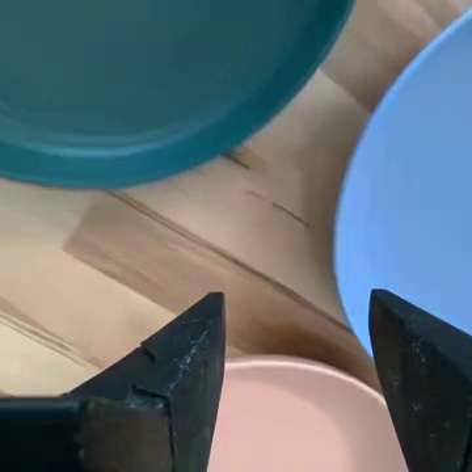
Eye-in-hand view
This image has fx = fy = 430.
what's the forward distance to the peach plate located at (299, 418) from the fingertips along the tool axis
roughly 10.2 centimeters
